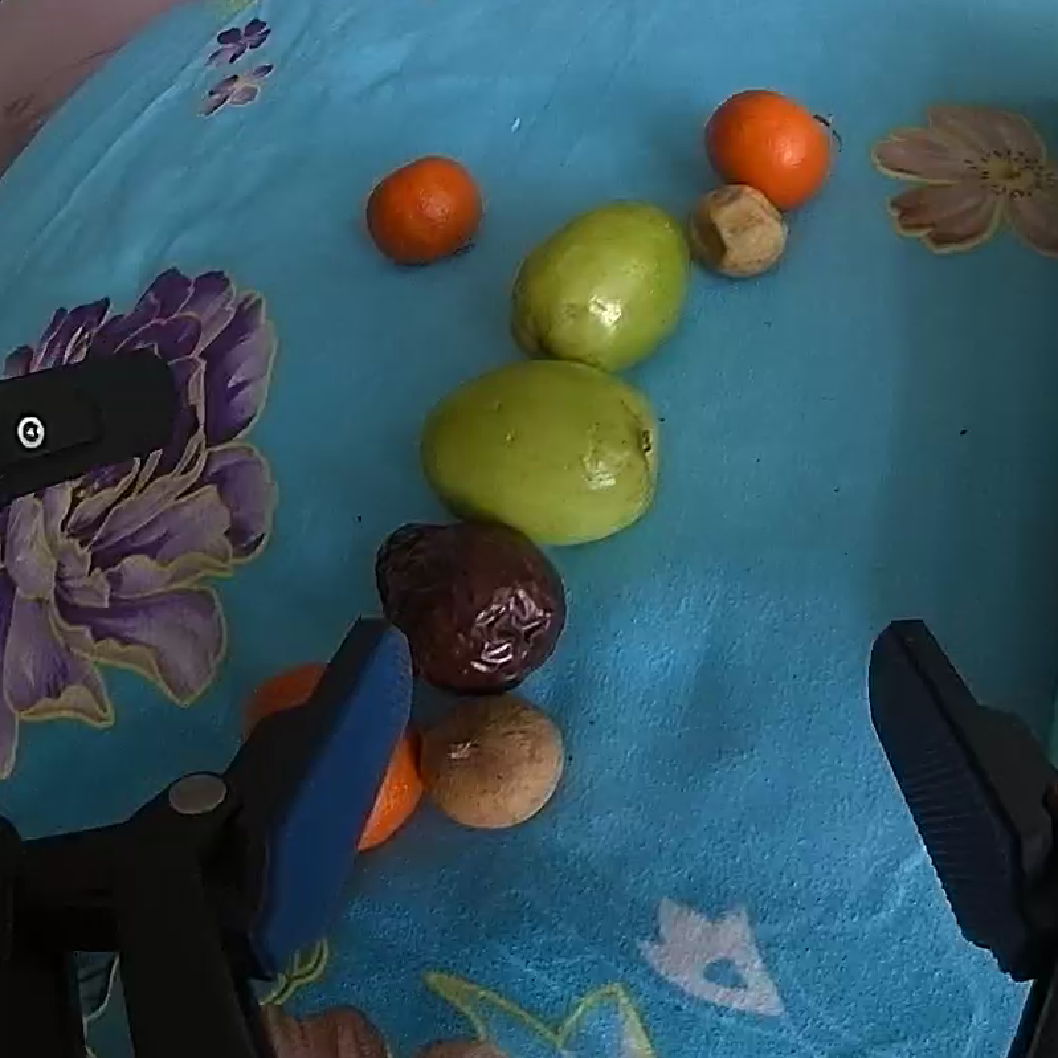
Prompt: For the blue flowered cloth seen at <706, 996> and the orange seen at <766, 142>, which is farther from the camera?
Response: the orange

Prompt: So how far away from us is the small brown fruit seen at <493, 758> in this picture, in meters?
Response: 0.134 meters

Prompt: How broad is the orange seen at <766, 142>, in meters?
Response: 0.035 meters

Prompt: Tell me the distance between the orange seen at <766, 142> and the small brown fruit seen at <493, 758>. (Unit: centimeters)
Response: 16.3 centimeters

